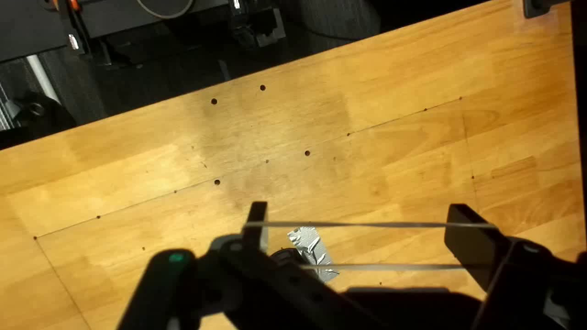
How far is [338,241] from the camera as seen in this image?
2.044 ft

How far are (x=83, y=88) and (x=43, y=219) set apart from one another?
2.922 feet

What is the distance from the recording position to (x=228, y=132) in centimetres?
54.3

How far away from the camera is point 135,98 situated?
127.5 centimetres

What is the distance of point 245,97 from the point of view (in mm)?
535

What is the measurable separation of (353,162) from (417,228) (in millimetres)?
188

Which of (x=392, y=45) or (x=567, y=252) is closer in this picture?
(x=392, y=45)

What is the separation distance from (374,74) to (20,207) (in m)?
0.597

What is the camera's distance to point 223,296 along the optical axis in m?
0.114

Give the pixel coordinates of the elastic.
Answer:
(380, 224)

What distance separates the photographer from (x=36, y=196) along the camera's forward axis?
20.47 inches

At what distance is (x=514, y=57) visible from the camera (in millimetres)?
591

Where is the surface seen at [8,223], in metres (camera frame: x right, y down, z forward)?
(-0.445, 0.089, 0.523)

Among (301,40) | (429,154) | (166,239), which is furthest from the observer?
(301,40)

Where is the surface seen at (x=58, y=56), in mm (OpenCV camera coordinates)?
(-849, -395, 1207)

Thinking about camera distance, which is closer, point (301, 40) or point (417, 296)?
point (417, 296)

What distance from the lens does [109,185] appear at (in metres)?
0.533

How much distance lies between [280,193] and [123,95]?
3.207ft
